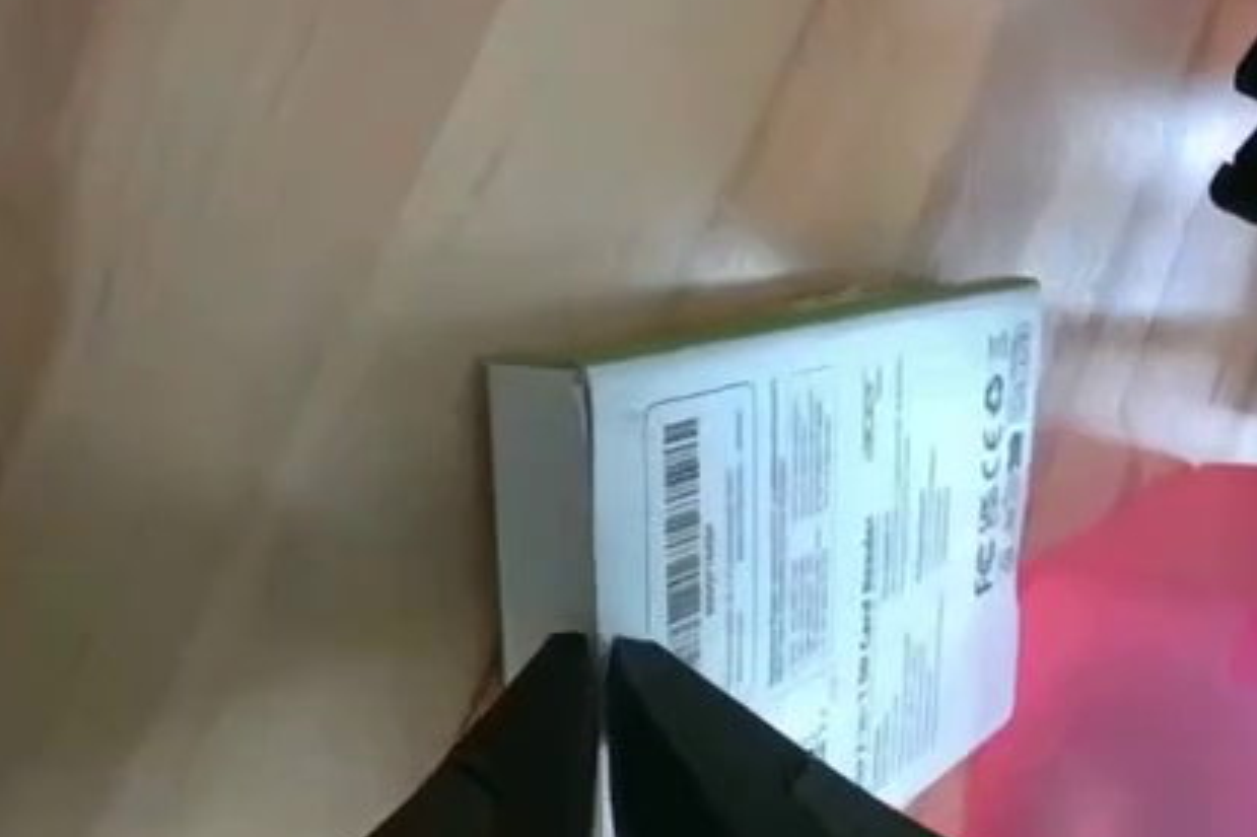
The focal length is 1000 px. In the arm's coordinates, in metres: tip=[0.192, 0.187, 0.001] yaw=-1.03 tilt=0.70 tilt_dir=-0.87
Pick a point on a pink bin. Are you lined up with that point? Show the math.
Pink bin: at (1231, 613)
Where the gripper would land if lowered straight down: (520, 646)
Offset right in the picture ≈ 0.158 m
Offset up in the picture ≈ -0.022 m (as if seen from straight overhead; perspective puts the point's pixel above the landing spot)
Picture right, in the arm's axes = (cos(yaw), sin(yaw)) = (cos(-1.03), sin(-1.03)) = (0.515, -0.857)
Picture up, in the arm's axes = (-sin(yaw), cos(yaw)) = (0.857, 0.515)
Move = offset right * picture right + offset up * picture up = 0.158 * (0.515, -0.857) + (-0.022) * (0.857, 0.515) = (0.063, -0.147) m
New position = tip + move = (0.192, 0.187) + (0.063, -0.147) = (0.255, 0.040) m
Length of the move = sqrt(0.063^2 + (-0.147)^2) = 0.160 m
Lined up (within 0.02 m)? 0.160 >= 0.02, so no
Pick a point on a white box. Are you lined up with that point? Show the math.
White box: at (762, 476)
Where the gripper would land if lowered straight down: (520, 646)
Offset right in the picture ≈ 0.020 m
Offset up in the picture ≈ 0.022 m
Picture right, in the arm's axes = (cos(yaw), sin(yaw)) = (cos(-1.03), sin(-1.03)) = (0.515, -0.857)
Picture up, in the arm's axes = (-sin(yaw), cos(yaw)) = (0.857, 0.515)
Move = offset right * picture right + offset up * picture up = 0.020 * (0.515, -0.857) + 0.022 * (0.857, 0.515) = (0.029, -0.006) m
New position = tip + move = (0.192, 0.187) + (0.029, -0.006) = (0.221, 0.181) m
Length of the move = sqrt(0.029^2 + (-0.006)^2) = 0.030 m
Lined up (within 0.02 m)? 0.030 >= 0.02, so no
